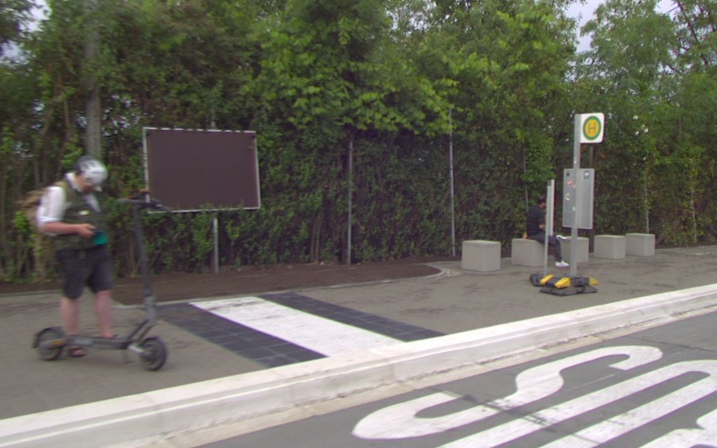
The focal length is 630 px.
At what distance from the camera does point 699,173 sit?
745 inches

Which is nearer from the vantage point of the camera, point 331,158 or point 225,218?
point 225,218

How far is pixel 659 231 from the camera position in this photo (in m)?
18.1

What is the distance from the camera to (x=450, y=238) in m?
13.2

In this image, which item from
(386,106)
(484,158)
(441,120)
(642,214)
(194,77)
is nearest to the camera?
(194,77)

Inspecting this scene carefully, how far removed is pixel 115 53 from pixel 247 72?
7.02 ft

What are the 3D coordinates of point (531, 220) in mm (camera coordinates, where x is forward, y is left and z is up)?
(12244, -3381, 72)

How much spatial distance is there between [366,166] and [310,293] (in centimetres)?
421

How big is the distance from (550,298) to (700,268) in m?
5.50

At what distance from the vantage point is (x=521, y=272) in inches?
429

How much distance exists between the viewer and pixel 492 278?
988 centimetres

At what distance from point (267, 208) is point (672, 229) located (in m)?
13.0

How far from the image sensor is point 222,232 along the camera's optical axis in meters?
10.3

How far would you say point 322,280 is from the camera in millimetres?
9177

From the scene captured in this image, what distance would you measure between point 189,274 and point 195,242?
0.59 metres

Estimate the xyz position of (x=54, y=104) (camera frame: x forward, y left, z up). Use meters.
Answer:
(8.90, 4.25, 1.62)

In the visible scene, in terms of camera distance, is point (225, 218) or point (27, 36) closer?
point (27, 36)

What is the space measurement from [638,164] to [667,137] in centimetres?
127

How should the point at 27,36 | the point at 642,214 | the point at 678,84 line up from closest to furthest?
1. the point at 27,36
2. the point at 642,214
3. the point at 678,84

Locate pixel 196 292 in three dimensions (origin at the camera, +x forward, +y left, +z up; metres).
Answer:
(8.00, 2.01, -0.82)

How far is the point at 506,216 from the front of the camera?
14.4m

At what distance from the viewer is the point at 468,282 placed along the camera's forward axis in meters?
9.58

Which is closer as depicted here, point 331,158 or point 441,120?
point 331,158
